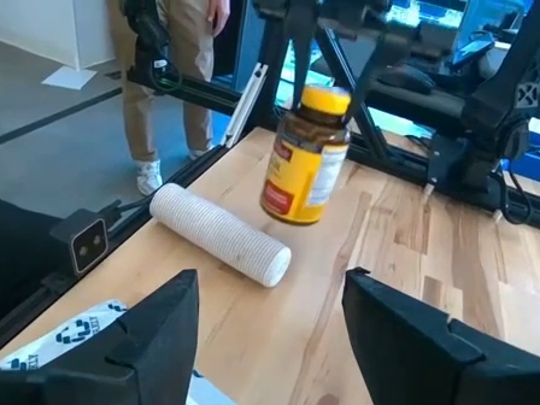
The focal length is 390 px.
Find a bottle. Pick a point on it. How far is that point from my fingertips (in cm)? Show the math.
Where the fingertips would meet: at (277, 284), depth ≈ 10.9 cm
Bottle: at (305, 153), depth ≈ 36.7 cm
Ahead = object depth − fingertip depth = 36.7 − 10.9 = 25.8 cm
Right of the fingertips ≈ 5.1 cm
Down from the fingertips ≈ -7.9 cm
Distance = √(ahead² + right² + down²) = √(25.8² + 5.1² + (-7.9)²) = 27.5 cm
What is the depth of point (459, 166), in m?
0.619
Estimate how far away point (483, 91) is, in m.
0.552
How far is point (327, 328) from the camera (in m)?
0.377
